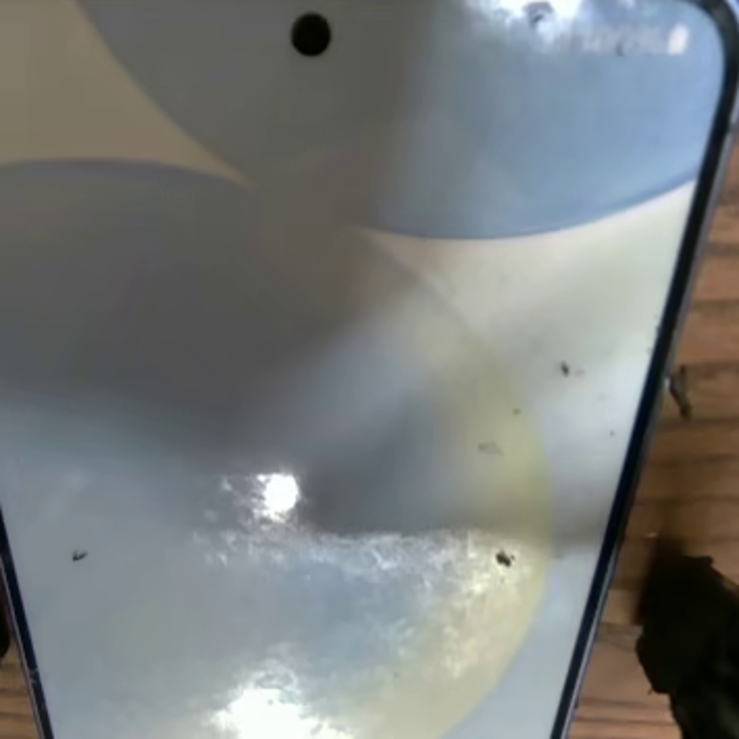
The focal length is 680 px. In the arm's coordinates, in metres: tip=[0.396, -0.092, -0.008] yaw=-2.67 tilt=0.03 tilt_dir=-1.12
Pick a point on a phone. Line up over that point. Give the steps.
Phone: at (315, 215)
Spot straight below the gripper: (288, 605)
Offset right in the picture ≈ 0.002 m
Offset up in the picture ≈ 0.056 m
Picture right, in the arm's axes = (cos(yaw), sin(yaw)) = (cos(-2.67), sin(-2.67)) = (-0.891, -0.454)
Picture up, in the arm's axes = (-sin(yaw), cos(yaw)) = (0.454, -0.891)
Move = offset right * picture right + offset up * picture up = 0.002 * (-0.891, -0.454) + 0.056 * (0.454, -0.891) = (0.024, -0.051) m
New position = tip + move = (0.396, -0.092) + (0.024, -0.051) = (0.420, -0.143) m
Length of the move = sqrt(0.024^2 + (-0.051)^2) = 0.056 m
Lined up already (within 0.02 m)? 0.056 >= 0.02, so no
